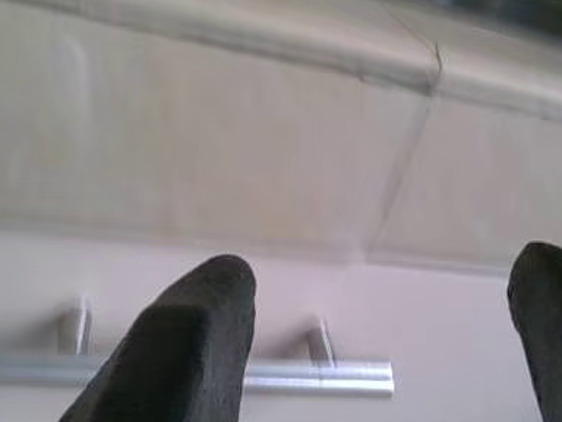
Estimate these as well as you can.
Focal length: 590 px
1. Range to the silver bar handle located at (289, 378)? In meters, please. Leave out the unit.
0.230
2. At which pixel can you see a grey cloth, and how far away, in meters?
no grey cloth in this image
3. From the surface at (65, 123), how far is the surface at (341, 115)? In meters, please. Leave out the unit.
0.082
